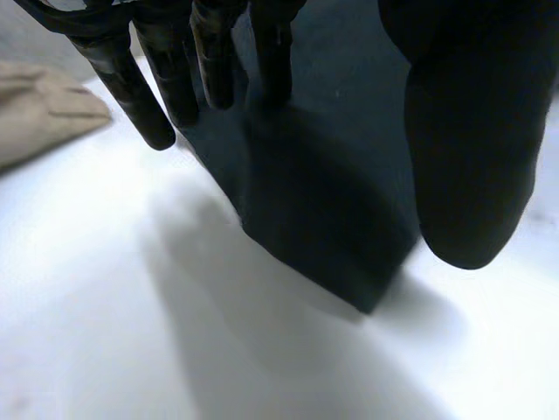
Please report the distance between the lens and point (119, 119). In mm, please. 347
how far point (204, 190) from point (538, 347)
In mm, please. 202
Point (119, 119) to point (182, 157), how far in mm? 124
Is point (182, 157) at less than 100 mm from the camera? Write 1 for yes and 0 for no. 0
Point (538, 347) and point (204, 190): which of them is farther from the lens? point (204, 190)
